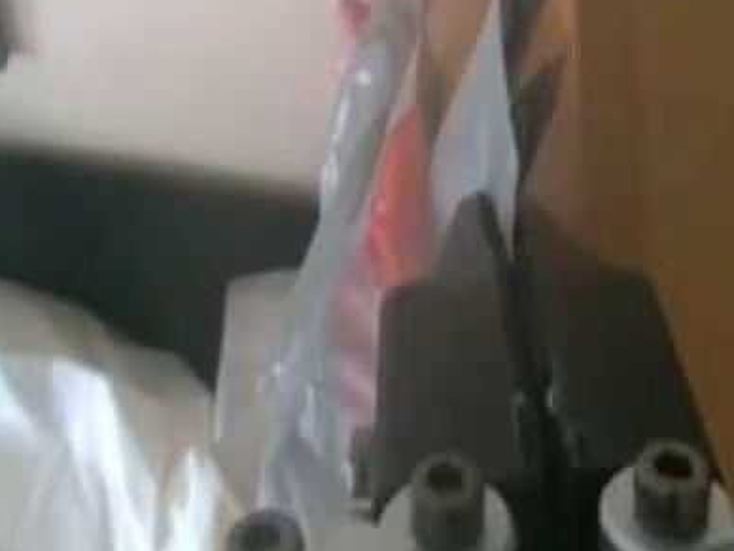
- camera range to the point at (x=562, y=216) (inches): 6.6
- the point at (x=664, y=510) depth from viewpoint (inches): 3.7
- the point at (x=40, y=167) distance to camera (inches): 26.4
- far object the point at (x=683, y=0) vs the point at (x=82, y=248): point at (x=82, y=248)
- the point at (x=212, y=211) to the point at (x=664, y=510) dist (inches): 24.0
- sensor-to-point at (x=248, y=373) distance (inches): 25.2
